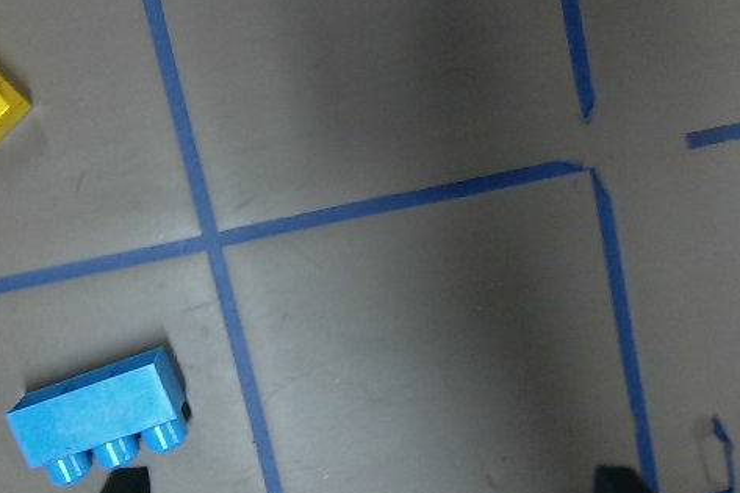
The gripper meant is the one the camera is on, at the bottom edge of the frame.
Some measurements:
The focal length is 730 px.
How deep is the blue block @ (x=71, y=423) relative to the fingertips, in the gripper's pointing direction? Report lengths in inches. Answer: 10.1in.
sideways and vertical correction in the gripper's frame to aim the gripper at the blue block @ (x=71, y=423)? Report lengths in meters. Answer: Left by 0.161m, then down by 0.093m.
